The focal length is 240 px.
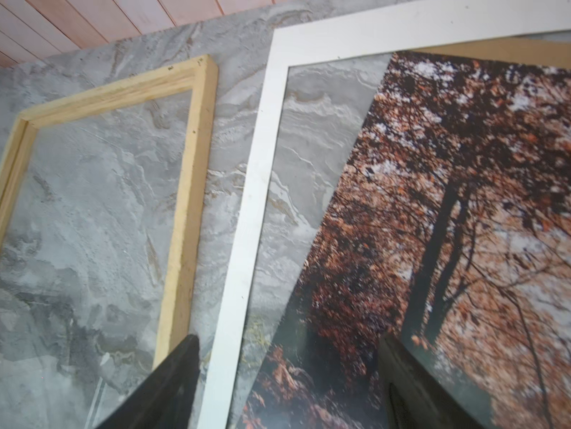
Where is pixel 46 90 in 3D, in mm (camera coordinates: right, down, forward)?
(-386, -187, 386)

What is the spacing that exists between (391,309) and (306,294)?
0.195ft

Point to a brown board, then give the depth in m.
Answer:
(518, 48), 0.171 m

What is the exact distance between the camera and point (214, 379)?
0.191 metres

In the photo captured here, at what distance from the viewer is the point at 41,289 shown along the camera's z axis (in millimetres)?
280

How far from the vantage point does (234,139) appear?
0.791ft

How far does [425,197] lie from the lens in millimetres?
169

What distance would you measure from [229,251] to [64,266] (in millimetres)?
213

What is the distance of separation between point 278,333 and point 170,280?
0.099 meters

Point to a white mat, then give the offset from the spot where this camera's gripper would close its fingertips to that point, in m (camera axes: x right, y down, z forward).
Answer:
(254,207), offset (-0.027, -0.055, 0.120)

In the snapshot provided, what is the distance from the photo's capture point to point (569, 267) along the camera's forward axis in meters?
0.137

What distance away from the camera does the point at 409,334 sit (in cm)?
15.4

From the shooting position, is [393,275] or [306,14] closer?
[393,275]

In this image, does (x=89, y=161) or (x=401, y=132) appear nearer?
(x=401, y=132)

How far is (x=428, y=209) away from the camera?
0.167 metres

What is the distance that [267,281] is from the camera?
7.76 inches

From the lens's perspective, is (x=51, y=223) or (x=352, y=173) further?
(x=51, y=223)

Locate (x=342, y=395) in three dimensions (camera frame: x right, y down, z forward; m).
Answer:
(0.037, 0.111, 0.158)

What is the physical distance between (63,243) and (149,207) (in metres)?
0.128
